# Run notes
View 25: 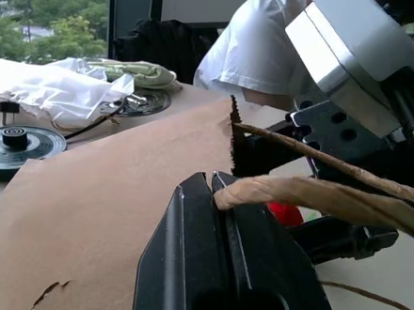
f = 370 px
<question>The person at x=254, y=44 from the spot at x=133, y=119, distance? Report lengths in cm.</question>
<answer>Straight line: 41.1 cm.</answer>
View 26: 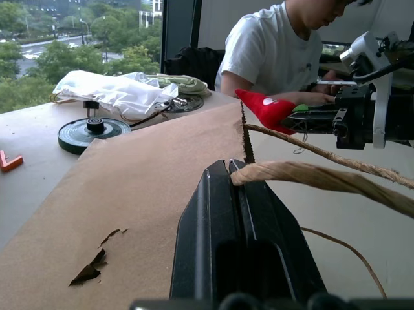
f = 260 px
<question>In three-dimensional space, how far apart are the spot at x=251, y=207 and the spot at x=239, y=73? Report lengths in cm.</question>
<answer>About 82.9 cm apart.</answer>
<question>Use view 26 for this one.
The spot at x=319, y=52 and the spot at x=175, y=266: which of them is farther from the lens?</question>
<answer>I'd go with the spot at x=319, y=52.</answer>
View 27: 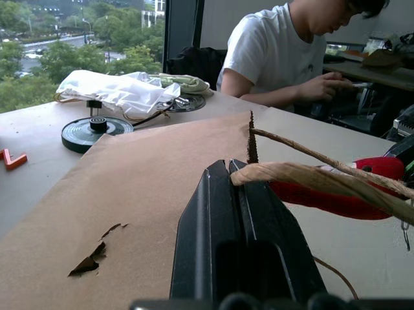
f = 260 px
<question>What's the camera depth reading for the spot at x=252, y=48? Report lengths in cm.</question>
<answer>I'd say 82.6 cm.</answer>
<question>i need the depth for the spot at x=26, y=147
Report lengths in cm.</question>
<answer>The depth is 39.9 cm.</answer>
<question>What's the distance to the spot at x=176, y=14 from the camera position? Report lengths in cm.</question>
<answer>Its depth is about 109.1 cm.</answer>
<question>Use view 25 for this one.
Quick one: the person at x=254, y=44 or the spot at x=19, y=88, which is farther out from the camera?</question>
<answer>The person at x=254, y=44.</answer>
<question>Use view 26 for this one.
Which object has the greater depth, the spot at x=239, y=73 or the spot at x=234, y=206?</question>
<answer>That's the spot at x=239, y=73.</answer>
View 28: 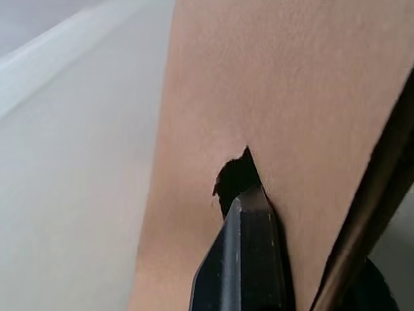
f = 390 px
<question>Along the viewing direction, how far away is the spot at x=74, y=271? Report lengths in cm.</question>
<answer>Somewhere near 17.7 cm.</answer>
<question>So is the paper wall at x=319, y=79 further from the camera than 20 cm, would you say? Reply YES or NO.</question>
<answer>NO</answer>
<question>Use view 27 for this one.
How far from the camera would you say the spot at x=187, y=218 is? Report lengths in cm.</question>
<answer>Approximately 6.7 cm.</answer>
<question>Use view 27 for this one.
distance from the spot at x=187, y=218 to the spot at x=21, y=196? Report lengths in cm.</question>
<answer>Somewhere around 31.7 cm.</answer>
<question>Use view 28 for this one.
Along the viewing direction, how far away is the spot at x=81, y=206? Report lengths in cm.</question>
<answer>I'd estimate 21.3 cm.</answer>
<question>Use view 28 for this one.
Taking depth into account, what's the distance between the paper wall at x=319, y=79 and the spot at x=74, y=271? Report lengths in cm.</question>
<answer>~15.4 cm</answer>
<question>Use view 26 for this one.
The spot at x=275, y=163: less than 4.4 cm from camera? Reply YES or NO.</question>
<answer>NO</answer>
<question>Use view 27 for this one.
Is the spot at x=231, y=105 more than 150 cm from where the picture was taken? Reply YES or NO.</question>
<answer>NO</answer>
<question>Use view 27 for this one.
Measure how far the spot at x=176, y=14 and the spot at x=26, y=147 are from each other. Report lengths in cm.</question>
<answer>It's about 93.3 cm.</answer>
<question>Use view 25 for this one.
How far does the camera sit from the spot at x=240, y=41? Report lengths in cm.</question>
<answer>Looks like 87.9 cm.</answer>
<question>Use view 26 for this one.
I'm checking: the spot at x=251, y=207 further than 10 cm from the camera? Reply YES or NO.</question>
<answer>NO</answer>
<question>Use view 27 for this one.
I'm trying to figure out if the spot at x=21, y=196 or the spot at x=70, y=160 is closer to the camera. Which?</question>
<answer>Pretty sure it's the spot at x=21, y=196.</answer>
